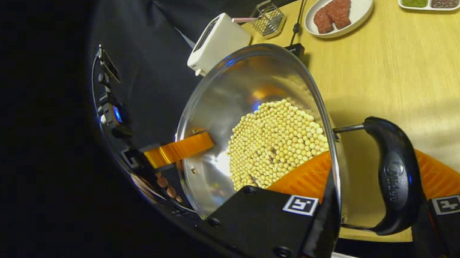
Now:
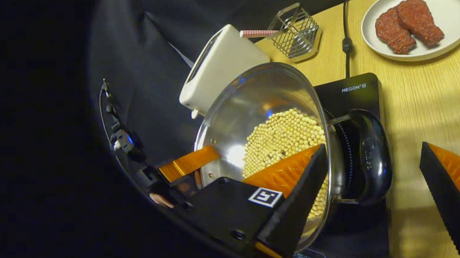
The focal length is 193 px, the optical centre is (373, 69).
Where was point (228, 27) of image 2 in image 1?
[223, 14]
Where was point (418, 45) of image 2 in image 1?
[334, 28]
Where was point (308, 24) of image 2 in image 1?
[277, 13]
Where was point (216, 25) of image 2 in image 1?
[213, 13]
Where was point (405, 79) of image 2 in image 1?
[322, 49]
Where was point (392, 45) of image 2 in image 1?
[319, 28]
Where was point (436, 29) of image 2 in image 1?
[346, 18]
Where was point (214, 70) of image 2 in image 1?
[214, 43]
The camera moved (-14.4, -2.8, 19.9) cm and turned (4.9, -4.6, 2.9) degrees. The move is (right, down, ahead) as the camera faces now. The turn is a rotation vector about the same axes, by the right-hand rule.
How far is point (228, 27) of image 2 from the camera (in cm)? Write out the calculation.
In image 1: (223, 14)
Lens distortion: too large to triangulate
Depth: about 32.8 cm
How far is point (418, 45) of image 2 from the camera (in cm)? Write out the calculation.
In image 1: (334, 28)
Lens distortion: too large to triangulate
Depth: about 31.6 cm
